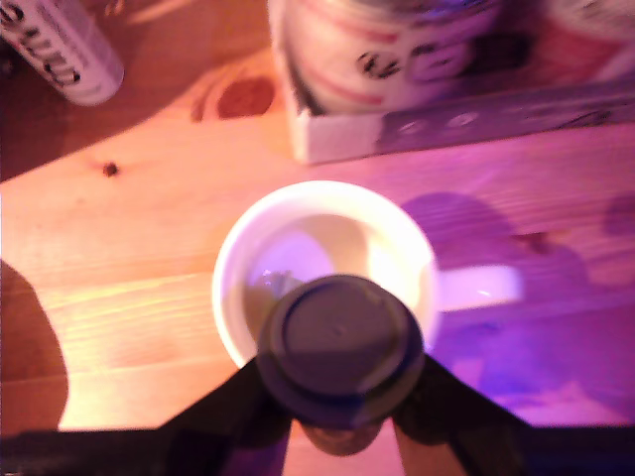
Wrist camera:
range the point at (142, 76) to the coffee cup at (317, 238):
169 mm.
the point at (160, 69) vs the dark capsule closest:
The dark capsule.
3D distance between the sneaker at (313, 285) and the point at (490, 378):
No sneaker visible.
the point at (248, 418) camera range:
85 mm.
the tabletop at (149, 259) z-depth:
257 mm.
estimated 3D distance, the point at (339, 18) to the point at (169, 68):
158 mm.
